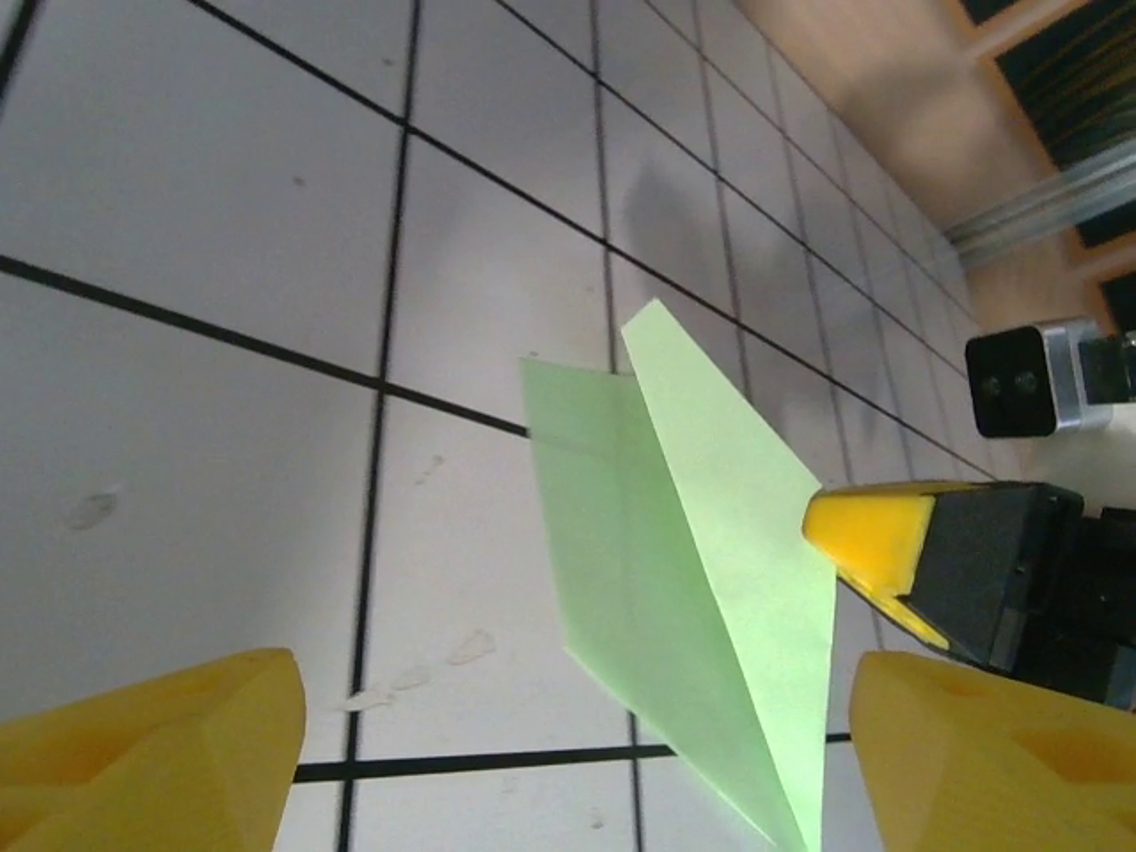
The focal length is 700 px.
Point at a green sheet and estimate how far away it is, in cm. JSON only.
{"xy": [641, 513], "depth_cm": 26.6}
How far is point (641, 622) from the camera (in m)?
0.248
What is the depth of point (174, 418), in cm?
16.0
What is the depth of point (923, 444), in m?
0.516
